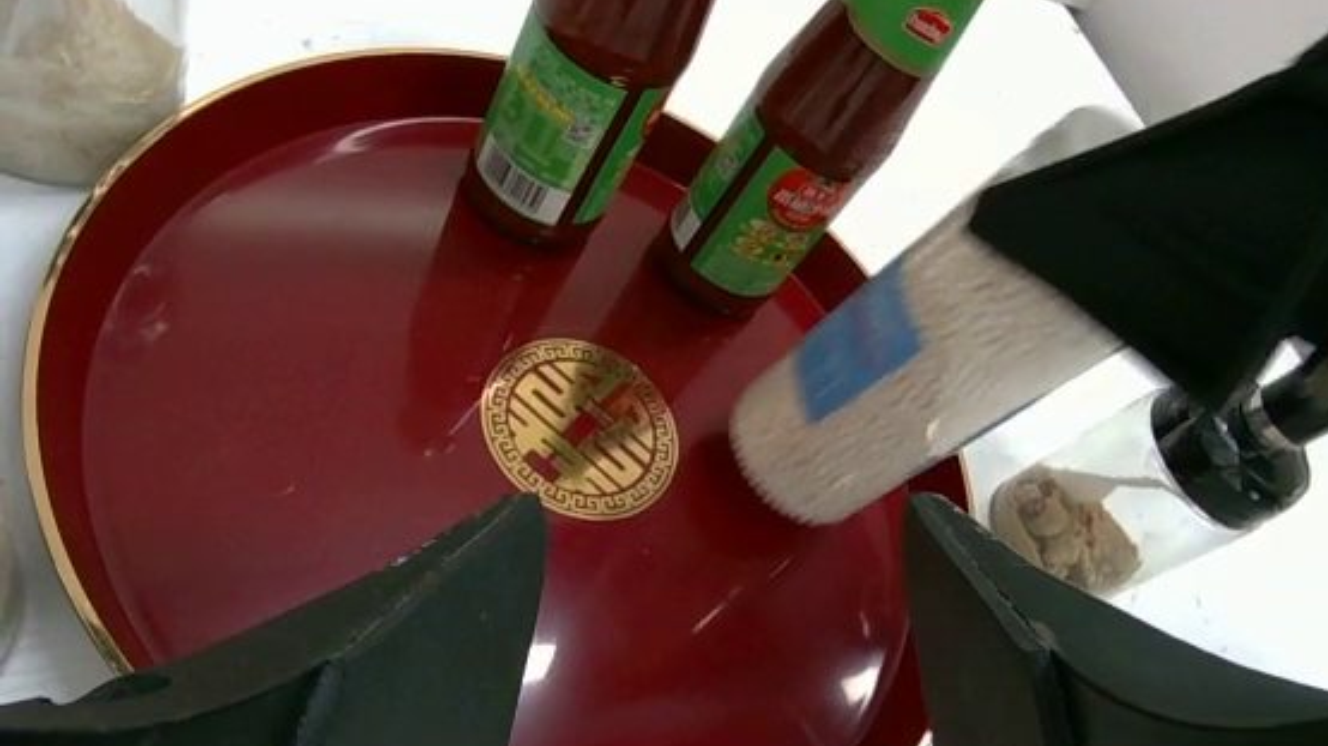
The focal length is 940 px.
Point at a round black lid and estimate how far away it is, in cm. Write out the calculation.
Position in the image: (1242, 476)
Opposite edges: (1152, 408), (1288, 506)
Size in the image = sqrt((1288 - 1152)^2 + (506 - 408)^2) = 168 px
Physical size ≈ 5.6 cm
Distance = focal length * physical size / size in the image = 940 * 5.6 / 168 = 31.3 cm
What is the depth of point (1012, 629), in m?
0.09
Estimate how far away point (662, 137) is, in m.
0.39
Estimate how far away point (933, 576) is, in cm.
12.1
